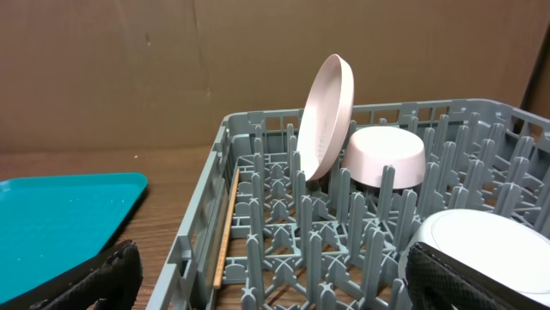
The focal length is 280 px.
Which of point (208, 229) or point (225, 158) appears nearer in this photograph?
point (208, 229)

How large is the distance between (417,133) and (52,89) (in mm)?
758

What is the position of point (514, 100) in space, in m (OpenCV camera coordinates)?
(0.510, -0.113, 0.582)

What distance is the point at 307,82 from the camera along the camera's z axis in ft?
1.90

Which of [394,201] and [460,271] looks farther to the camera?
[394,201]

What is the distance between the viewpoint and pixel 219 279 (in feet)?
0.91

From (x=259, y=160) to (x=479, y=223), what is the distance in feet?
0.84

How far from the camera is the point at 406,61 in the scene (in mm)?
558

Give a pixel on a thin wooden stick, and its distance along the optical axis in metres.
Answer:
[225, 228], 0.347 metres

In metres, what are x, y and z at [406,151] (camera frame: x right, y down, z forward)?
(0.172, -0.002, 0.355)

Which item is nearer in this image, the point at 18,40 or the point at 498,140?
the point at 498,140

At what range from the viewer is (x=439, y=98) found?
58.8cm

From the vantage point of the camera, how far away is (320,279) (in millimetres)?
247

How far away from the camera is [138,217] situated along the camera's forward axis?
0.42 m

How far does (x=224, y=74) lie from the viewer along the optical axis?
57.4 cm

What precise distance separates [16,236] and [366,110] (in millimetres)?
575

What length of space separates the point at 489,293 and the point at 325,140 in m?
0.35

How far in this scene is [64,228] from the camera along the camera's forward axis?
1.304ft
